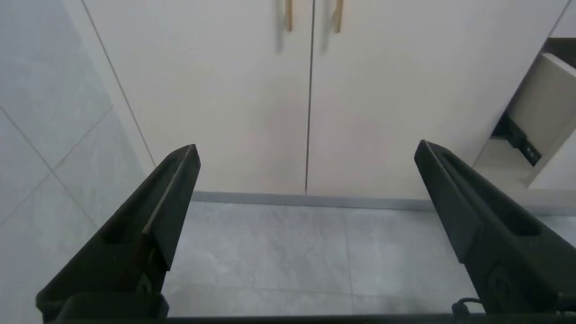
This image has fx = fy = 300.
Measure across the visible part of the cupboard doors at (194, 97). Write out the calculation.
True size ~ 40.8 cm
Edge pixels: (125, 97), (309, 97)
Size in the image = 309 - 125 = 184 px
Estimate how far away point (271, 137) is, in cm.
71.3
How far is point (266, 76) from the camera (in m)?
0.601
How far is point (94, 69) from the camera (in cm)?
60.2
